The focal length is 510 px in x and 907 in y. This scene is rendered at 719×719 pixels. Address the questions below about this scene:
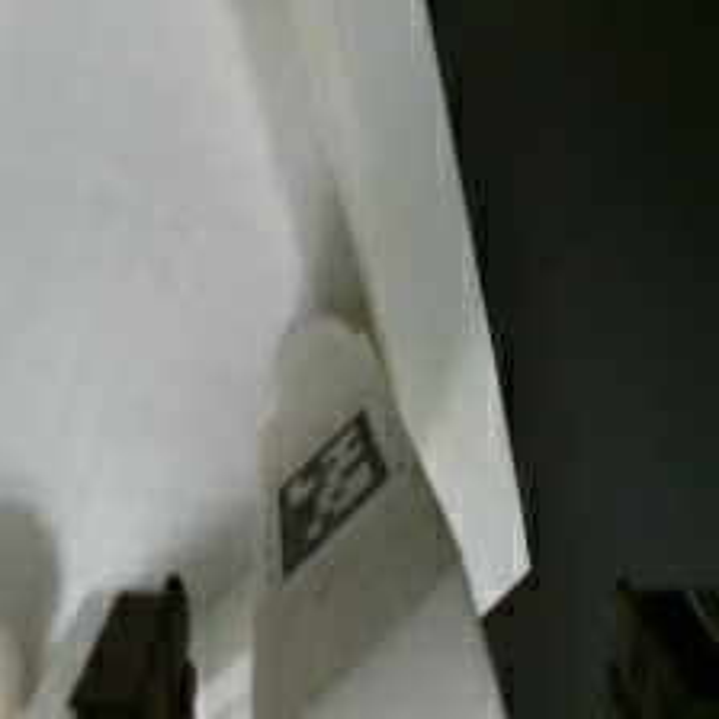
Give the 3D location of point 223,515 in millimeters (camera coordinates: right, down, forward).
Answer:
(-43, 28, 154)

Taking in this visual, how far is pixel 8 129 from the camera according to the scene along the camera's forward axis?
0.13 metres

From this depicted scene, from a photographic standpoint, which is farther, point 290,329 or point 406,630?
point 290,329

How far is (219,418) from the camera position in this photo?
150mm

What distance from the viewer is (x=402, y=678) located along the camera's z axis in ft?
0.21

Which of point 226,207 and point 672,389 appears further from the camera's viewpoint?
point 672,389

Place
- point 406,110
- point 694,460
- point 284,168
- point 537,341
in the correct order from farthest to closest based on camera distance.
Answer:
1. point 694,460
2. point 537,341
3. point 284,168
4. point 406,110

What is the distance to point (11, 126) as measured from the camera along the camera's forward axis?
0.13 meters

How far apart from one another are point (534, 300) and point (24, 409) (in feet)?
0.50

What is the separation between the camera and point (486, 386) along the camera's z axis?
0.452 feet

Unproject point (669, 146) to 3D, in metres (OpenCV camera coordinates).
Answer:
(0.102, -0.039, 0.170)

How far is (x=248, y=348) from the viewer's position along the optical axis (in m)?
0.15

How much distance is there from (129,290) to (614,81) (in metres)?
0.15

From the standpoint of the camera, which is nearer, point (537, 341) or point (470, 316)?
point (470, 316)

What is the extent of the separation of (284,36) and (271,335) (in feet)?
0.15

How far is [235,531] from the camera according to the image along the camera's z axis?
0.16m

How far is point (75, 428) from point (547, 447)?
149mm

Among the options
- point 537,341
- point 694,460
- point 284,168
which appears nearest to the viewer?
point 284,168

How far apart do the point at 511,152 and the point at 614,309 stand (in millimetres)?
51

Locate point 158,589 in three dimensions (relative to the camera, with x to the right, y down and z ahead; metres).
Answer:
(-0.062, 0.040, 0.154)

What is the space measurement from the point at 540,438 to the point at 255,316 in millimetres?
100

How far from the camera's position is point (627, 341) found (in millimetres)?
178

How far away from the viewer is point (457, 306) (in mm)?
132
